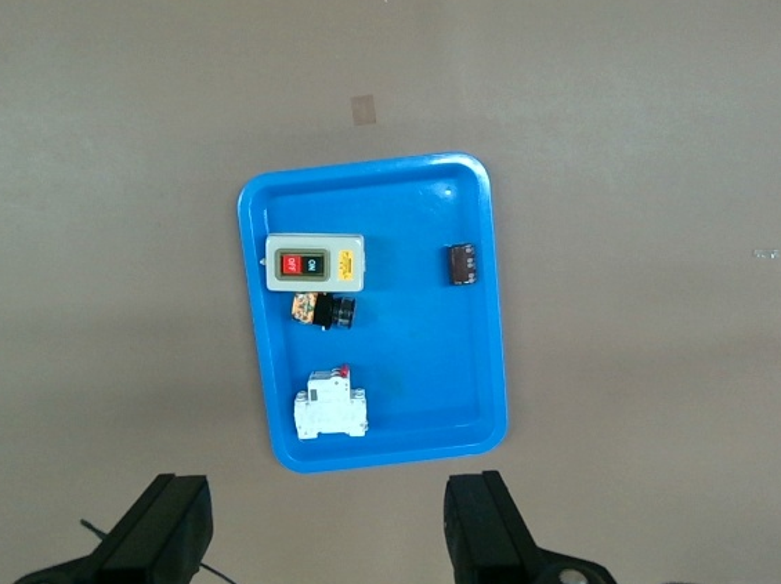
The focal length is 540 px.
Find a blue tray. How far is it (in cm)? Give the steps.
Location: (420, 348)
Edges: (359, 164), (393, 463)
Span in the image = √((393 - 359)² + (463 - 164)²) = 301 px
Actual span ≈ 33.0 cm
Depth = focal length × actual span / span in the image = 540 × 33.0 / 301 = 59.2 cm
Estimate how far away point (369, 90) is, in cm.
56.5
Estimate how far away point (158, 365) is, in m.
0.612
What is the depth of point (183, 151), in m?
0.573
